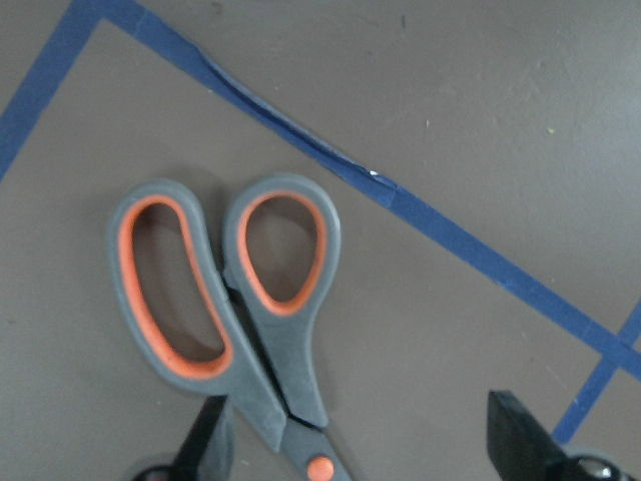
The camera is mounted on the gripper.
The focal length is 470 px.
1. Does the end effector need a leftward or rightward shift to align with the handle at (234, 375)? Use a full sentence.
With the gripper as reference, the handle at (234, 375) sits to the left.
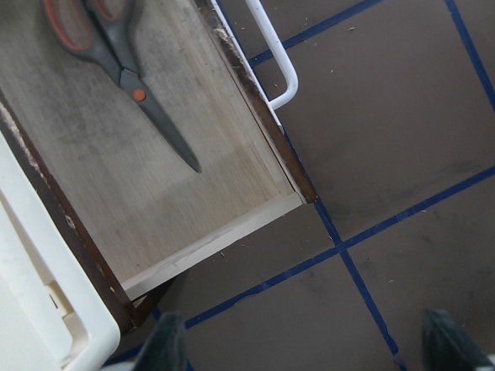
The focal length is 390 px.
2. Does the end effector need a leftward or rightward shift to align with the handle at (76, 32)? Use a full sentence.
With the gripper as reference, the handle at (76, 32) sits to the left.
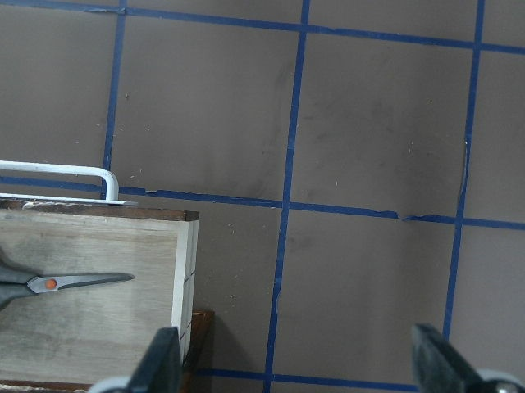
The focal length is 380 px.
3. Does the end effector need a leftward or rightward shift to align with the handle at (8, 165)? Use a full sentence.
With the gripper as reference, the handle at (8, 165) sits to the left.
